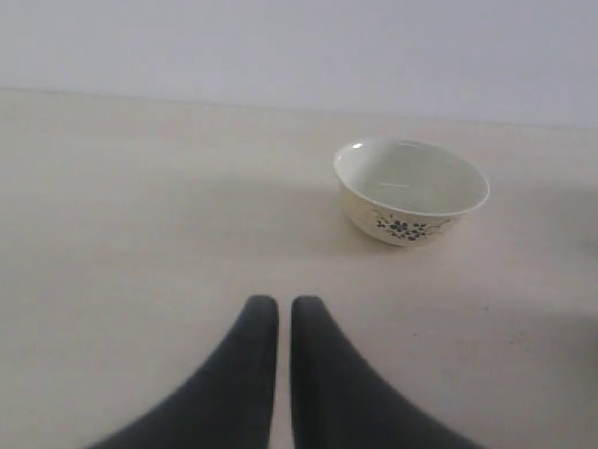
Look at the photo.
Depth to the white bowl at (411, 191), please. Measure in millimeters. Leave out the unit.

519

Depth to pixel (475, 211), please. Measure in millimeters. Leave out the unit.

492

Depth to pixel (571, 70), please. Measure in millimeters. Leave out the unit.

669

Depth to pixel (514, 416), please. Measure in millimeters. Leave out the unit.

334

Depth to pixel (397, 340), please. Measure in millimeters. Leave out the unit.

379

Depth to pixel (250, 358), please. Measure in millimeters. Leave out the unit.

88

